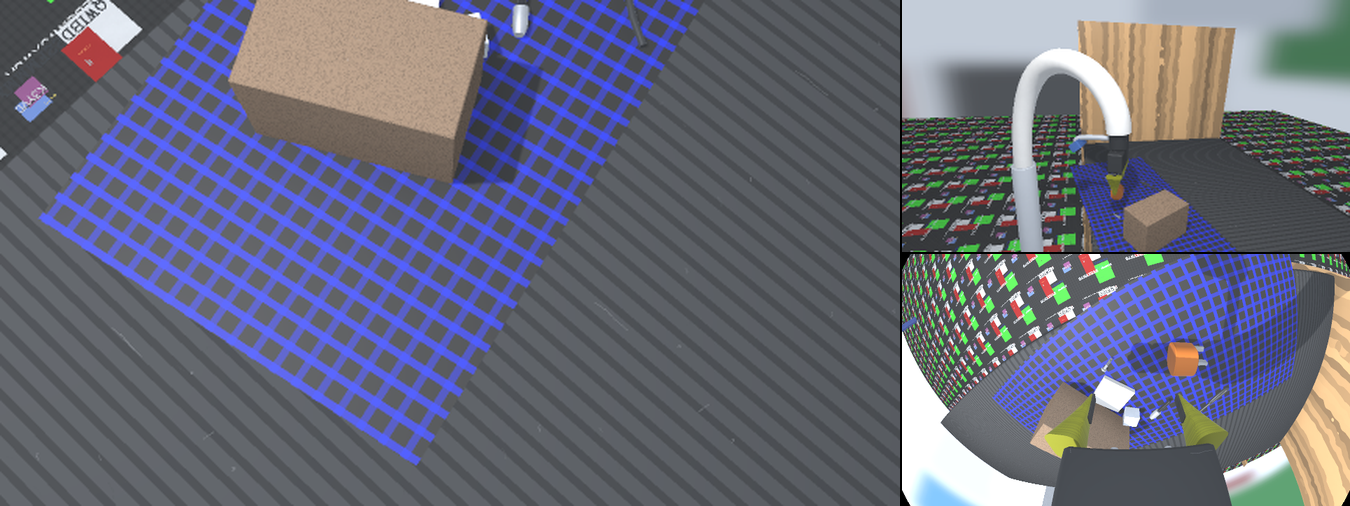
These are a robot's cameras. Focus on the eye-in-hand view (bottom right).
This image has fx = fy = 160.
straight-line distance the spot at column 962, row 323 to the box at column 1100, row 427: 188 cm
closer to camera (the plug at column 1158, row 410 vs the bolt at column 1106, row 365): the bolt
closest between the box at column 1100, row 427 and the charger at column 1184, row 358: the charger
